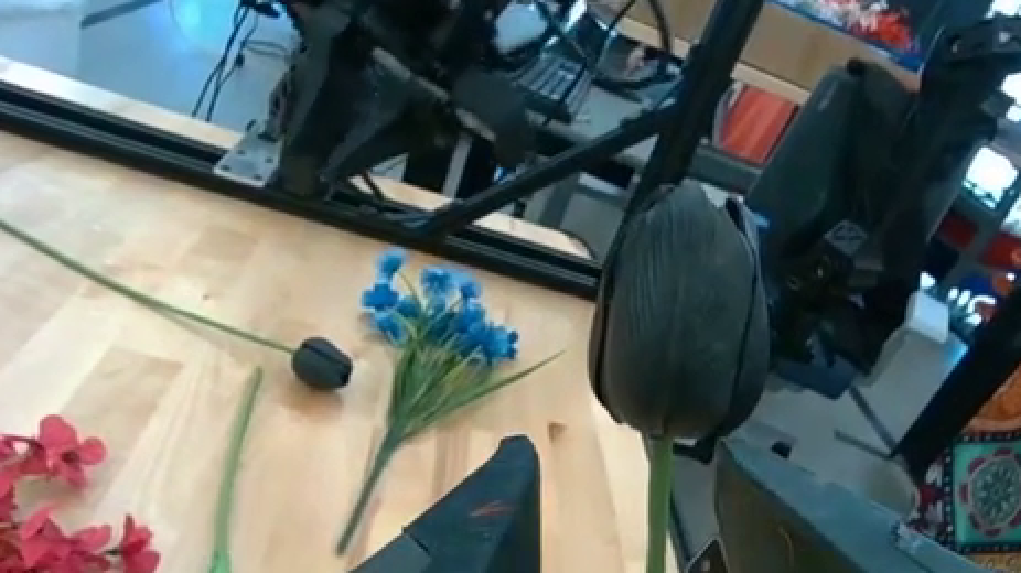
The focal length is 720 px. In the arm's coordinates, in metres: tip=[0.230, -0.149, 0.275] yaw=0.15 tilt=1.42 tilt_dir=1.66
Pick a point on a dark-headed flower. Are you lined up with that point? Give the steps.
Dark-headed flower: at (680, 314)
Where the gripper would land, going straight down: below the image
Gap right in the image ~ 0.004 m
Gap up in the image ~ 0.025 m
Image right, in the arm's axes = (cos(yaw), sin(yaw)) = (cos(0.15), sin(0.15)) = (0.989, 0.149)
Image up, in the arm's axes = (-sin(yaw), cos(yaw)) = (-0.149, 0.989)
Move = gap right * image right + gap up * image up = 0.004 * (0.989, 0.149) + 0.025 * (-0.149, 0.989) = (0.000, 0.025) m
Goal = tip + move = (0.230, -0.149) + (0.000, 0.025) = (0.230, -0.124) m
Distance to move = sqrt(0.000**2 + 0.025**2) = 0.025 m
Lined up (within 0.02 m)? 0.025 >= 0.02, so no
